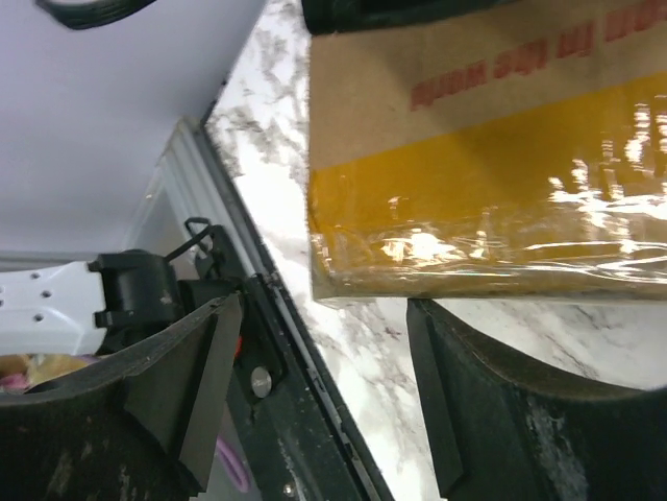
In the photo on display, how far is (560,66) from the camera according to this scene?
0.107 metres

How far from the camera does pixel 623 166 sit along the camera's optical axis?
0.317 ft

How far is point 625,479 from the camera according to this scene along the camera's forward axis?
0.138 feet

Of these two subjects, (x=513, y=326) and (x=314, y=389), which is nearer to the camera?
(x=513, y=326)

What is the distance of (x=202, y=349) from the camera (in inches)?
4.43

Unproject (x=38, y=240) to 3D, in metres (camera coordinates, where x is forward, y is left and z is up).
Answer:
(0.604, 0.447, 0.019)

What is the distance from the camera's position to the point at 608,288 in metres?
0.100

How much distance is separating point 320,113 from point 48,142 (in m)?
0.499

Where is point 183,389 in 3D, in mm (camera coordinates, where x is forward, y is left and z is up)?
(99, 37, -33)

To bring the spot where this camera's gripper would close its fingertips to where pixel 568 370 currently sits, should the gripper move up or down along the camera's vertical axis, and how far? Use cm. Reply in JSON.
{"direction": "down", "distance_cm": 4.5}

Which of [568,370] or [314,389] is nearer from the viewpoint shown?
[568,370]

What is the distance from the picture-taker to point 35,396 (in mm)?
64

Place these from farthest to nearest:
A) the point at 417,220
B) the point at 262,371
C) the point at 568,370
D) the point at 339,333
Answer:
1. the point at 262,371
2. the point at 339,333
3. the point at 568,370
4. the point at 417,220

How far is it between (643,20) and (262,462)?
1.410 feet

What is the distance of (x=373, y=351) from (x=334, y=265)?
7.11 inches

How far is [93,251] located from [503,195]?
0.710 m

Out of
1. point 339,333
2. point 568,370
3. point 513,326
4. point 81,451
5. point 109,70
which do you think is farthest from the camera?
point 109,70

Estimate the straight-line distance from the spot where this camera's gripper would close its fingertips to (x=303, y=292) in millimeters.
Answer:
232

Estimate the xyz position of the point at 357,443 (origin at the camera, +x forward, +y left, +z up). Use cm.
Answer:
(32.8, -1.7, -15.3)

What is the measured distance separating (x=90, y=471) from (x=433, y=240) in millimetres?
103

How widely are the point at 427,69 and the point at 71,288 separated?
303 millimetres

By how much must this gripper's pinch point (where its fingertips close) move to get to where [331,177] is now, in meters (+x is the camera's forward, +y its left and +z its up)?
(0.010, -0.004, 0.049)

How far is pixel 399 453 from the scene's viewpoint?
29.9 cm

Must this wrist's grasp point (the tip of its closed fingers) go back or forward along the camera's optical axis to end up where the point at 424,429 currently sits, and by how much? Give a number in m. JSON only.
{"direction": "forward", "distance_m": 0.136}

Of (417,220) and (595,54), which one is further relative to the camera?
(417,220)

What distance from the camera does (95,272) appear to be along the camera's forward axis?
324 mm

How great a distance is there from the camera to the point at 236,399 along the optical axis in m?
0.439
